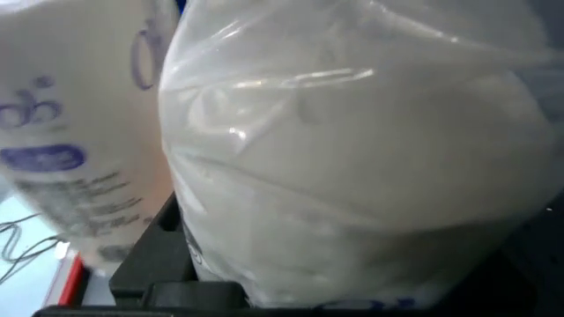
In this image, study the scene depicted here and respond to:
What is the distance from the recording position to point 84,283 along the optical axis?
0.170 meters
